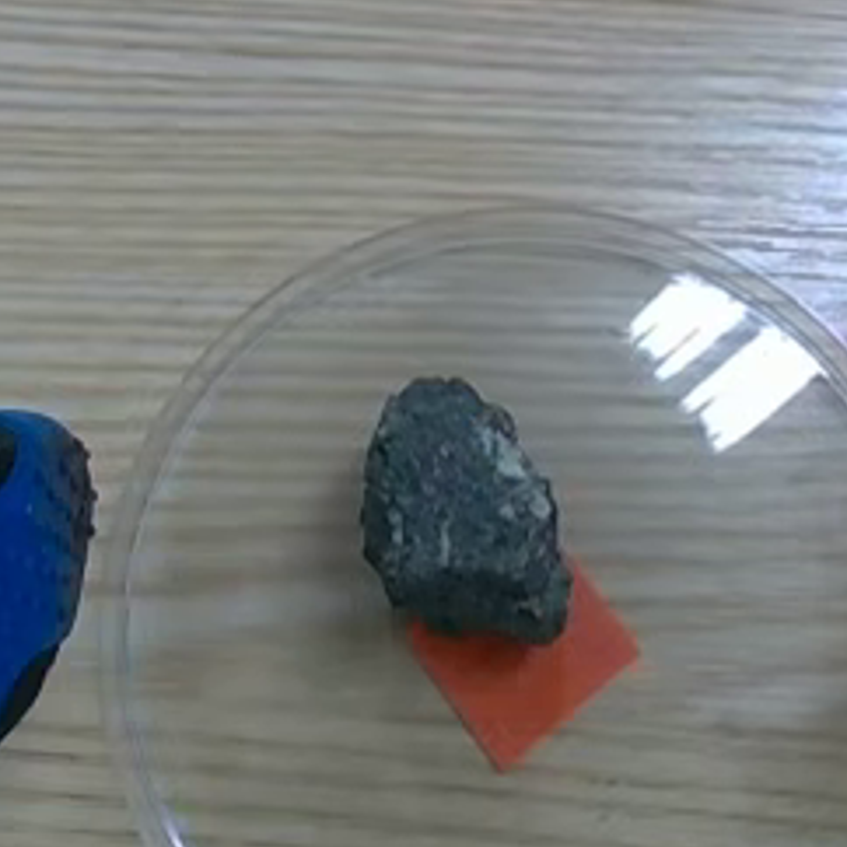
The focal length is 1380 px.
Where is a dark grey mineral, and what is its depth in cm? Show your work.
Location: (456, 512)
Edges: (465, 383), (465, 631)
Size in the image = 631 - 383 = 248 px
Physical size ≈ 2.6 cm
Distance = focal length × physical size / size in the image = 1380 × 2.6 / 248 = 14.5 cm
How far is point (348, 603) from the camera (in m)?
0.158
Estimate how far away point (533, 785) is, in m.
0.156
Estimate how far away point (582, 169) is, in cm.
16.6
